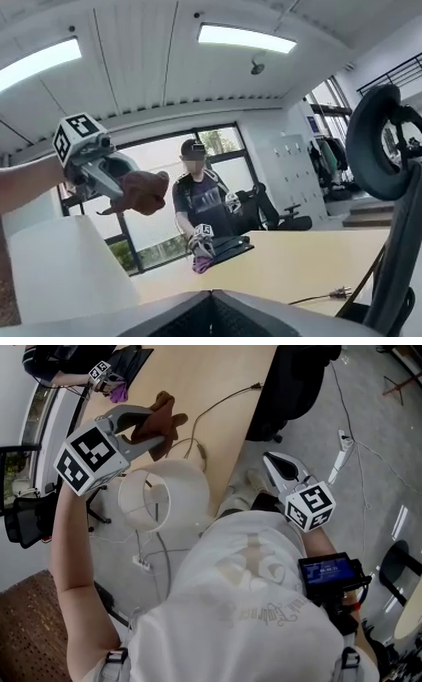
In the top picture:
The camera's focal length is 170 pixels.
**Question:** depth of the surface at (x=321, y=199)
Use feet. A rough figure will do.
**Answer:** 10 ft

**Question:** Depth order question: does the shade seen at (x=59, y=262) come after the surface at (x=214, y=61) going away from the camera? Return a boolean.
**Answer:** False

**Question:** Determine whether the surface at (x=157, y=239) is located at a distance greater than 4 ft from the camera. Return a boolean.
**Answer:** True

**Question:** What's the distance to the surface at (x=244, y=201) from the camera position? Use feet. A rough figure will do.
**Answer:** 7 ft

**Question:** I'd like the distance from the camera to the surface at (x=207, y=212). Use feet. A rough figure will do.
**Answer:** 4 ft

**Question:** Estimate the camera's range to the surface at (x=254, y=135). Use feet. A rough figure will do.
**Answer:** 11 ft

